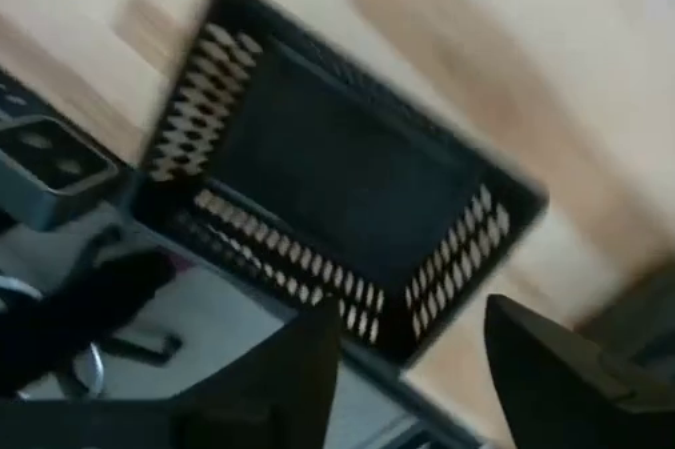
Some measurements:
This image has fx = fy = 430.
Would the tool's pointing direction hit within 0.02 metres of the black basket @ column 307, row 183? Write 1 for yes and 0 for no. -> 0
In the approach direction, what's the distance between the fingertips and the black basket @ column 307, row 183? -> About 0.132 metres, forward only.
